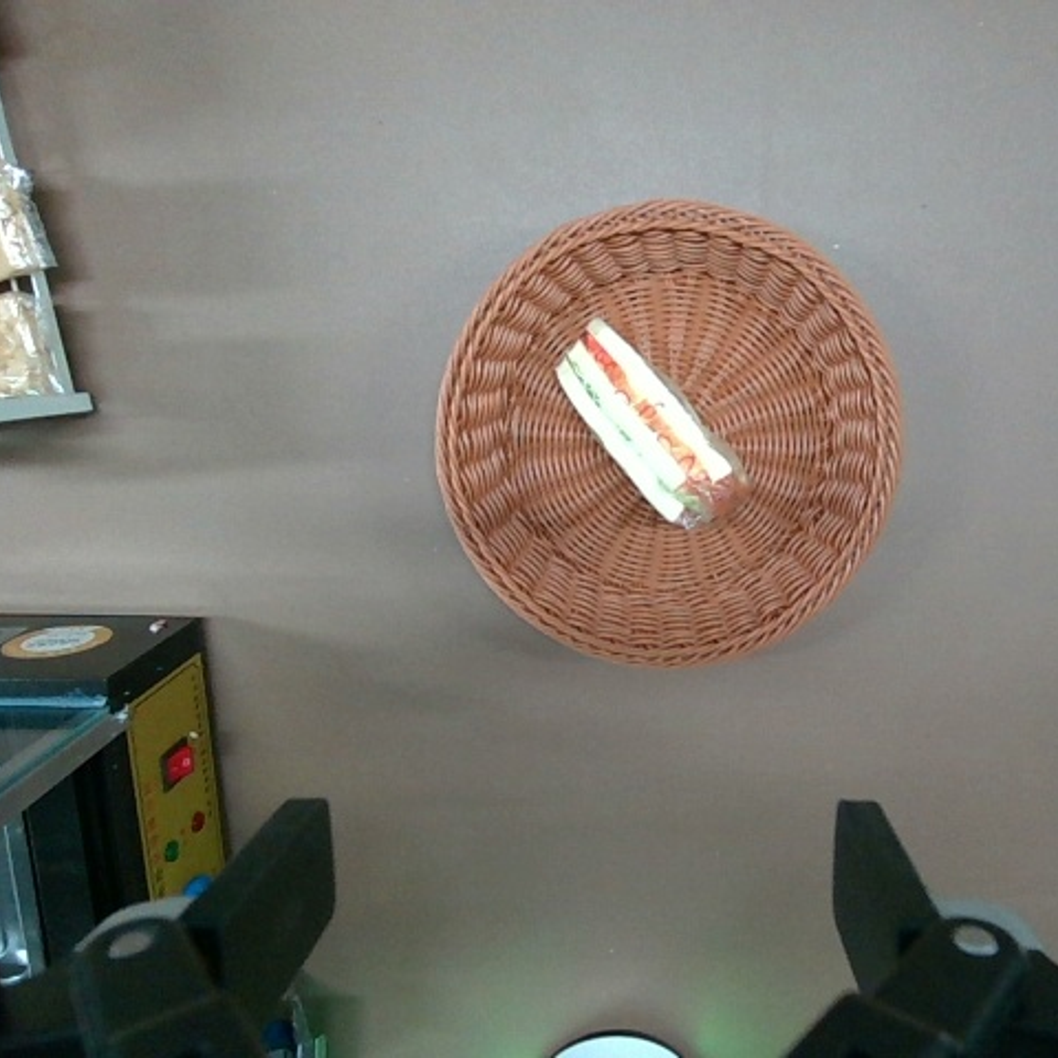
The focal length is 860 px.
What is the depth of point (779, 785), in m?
0.656
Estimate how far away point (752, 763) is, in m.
0.651
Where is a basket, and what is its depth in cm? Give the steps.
Pixel: (812, 455)
Edges: (437, 433), (900, 433)
Size in the image = 900 - 437 = 463 px
True size ≈ 29.0 cm
Depth = focal length · true size / size in the image = 860 · 29.0 / 463 = 53.9 cm
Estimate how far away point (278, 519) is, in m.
0.599
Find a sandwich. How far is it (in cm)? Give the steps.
Pixel: (651, 422)
Edges: (611, 454), (679, 395)
Size in the image = √((679 - 611)² + (454 - 395)²) = 90 px
True size ≈ 5.3 cm
Depth = focal length · true size / size in the image = 860 · 5.3 / 90 = 50.6 cm
